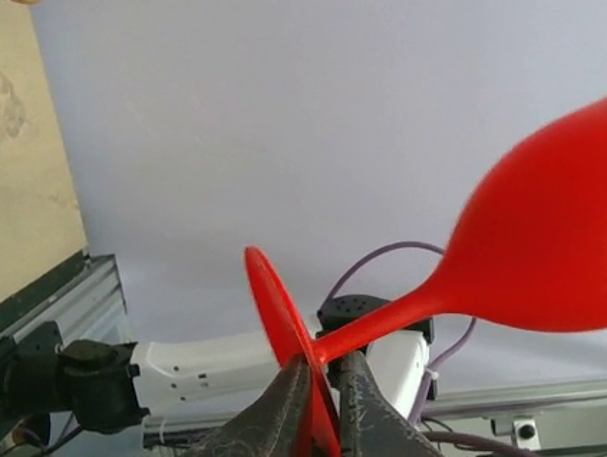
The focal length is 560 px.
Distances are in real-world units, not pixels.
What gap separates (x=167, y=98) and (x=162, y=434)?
0.54 m

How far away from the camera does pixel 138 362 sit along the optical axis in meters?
0.56

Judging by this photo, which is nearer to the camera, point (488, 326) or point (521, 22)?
point (521, 22)

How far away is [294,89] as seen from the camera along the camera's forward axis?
2.589 feet

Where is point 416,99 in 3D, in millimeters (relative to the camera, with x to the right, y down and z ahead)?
(156, -175, 765)

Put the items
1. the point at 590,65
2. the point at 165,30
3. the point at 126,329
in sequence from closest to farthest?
1. the point at 590,65
2. the point at 165,30
3. the point at 126,329

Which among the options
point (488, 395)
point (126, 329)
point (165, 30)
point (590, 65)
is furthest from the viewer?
point (126, 329)

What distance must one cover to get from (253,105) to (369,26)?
0.19 meters

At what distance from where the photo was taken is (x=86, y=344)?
23.70 inches

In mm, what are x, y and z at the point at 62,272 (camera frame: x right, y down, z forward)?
(-316, 59, 763)

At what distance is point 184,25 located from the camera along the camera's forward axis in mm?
783

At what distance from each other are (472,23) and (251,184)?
1.227 feet

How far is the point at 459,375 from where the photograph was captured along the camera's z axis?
0.86m

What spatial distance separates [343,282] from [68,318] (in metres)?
0.38

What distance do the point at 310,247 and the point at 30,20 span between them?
46.7 centimetres

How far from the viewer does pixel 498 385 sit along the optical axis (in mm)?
858

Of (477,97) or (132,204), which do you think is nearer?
(477,97)

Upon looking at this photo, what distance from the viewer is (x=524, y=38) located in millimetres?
719

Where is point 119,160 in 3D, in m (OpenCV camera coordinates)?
(-0.263, -0.097, 0.842)

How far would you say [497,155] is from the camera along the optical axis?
30.06 inches

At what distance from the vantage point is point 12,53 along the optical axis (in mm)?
707

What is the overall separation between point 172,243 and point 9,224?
250mm

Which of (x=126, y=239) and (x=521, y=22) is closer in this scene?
(x=521, y=22)
